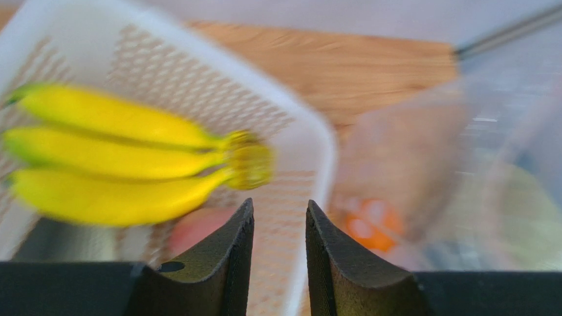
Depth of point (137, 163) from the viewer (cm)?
25.4 centimetres.
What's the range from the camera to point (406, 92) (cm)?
56.2 centimetres.
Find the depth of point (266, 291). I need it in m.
0.265 metres.
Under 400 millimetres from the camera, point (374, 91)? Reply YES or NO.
NO.
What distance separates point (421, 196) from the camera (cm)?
54.5 centimetres.
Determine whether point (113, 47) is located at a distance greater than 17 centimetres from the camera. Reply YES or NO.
YES.
